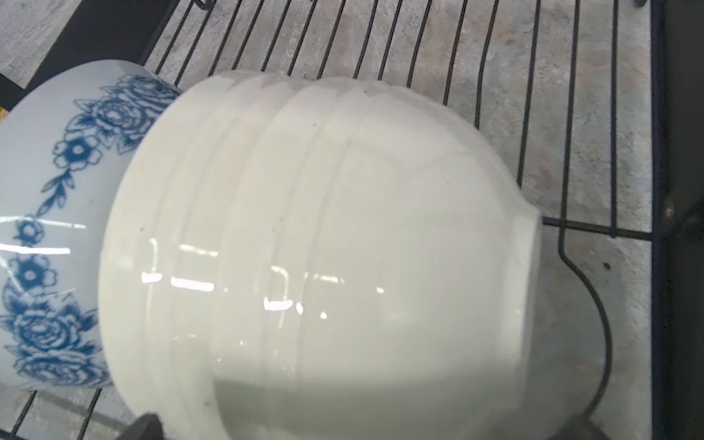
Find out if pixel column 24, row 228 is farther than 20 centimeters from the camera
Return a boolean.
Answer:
false
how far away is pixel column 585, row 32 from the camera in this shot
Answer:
The range from the camera to pixel column 585, row 32 is 23.2 centimeters.
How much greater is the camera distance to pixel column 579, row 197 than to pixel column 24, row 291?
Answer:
From the camera, pixel column 579, row 197 is more distant than pixel column 24, row 291 by 7.2 centimeters.
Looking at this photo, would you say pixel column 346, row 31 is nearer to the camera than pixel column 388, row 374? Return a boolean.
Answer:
false
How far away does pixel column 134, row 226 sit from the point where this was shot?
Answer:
Pixel column 134, row 226 is at a depth of 11.3 centimeters.
